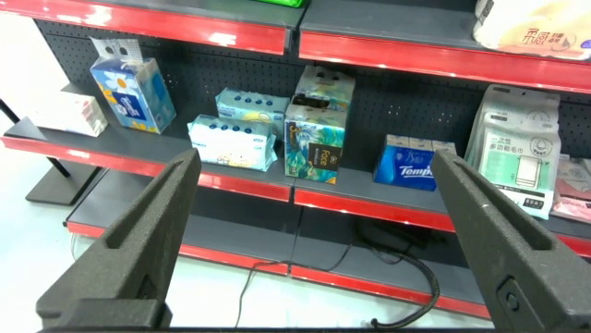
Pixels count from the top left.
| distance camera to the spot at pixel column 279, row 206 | 1098 millimeters |
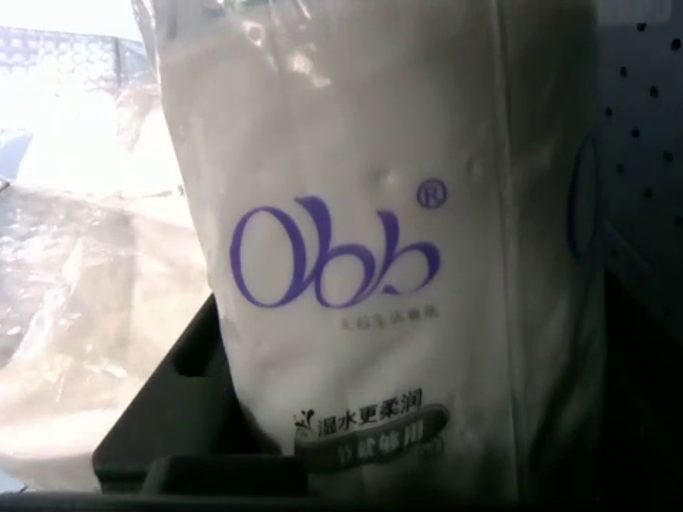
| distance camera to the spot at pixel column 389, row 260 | 70 millimeters |
